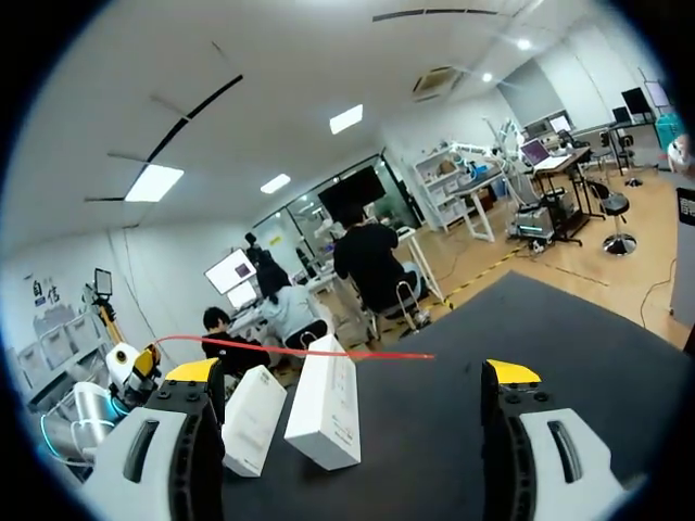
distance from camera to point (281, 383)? 2.118 meters
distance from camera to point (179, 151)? 1.642 meters
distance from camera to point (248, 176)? 3.387 meters
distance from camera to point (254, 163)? 3.107 meters
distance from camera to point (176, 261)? 2.679 meters
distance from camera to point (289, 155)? 3.572 meters
